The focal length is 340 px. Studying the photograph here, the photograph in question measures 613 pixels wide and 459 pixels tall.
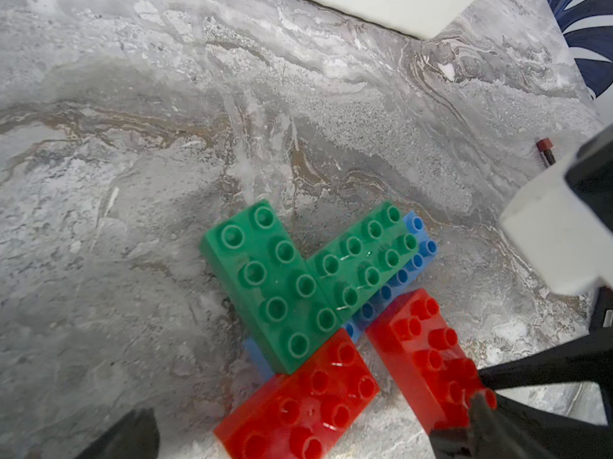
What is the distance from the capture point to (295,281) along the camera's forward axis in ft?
0.461

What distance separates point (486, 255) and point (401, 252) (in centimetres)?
13.1

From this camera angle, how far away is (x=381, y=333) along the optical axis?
166 millimetres

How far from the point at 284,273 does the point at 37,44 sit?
0.505 ft

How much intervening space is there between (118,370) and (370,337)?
0.117m

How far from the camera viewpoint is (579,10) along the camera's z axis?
508 millimetres

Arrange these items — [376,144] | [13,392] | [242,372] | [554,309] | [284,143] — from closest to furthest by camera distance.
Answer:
1. [13,392]
2. [242,372]
3. [284,143]
4. [376,144]
5. [554,309]

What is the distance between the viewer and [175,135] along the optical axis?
0.179m

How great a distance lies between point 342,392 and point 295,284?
0.048 meters

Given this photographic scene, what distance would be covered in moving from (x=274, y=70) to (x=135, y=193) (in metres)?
0.117

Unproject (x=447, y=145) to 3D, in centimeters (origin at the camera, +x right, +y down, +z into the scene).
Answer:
(11.9, -6.6, 28.2)

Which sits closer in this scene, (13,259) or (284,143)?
(13,259)

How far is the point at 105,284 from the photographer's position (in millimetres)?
146

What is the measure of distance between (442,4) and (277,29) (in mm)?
132

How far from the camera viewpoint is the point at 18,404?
0.406 feet

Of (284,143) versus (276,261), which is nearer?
(276,261)

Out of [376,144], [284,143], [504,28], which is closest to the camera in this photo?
[284,143]

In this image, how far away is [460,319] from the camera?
0.767 ft

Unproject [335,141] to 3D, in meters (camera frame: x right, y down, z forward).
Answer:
(0.019, -0.055, 0.227)

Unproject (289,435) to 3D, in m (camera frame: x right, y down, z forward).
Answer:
(-0.007, 0.074, 0.126)

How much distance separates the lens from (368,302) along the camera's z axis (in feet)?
0.575

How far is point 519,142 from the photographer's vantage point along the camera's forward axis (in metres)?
0.336

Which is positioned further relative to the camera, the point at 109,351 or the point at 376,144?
the point at 376,144
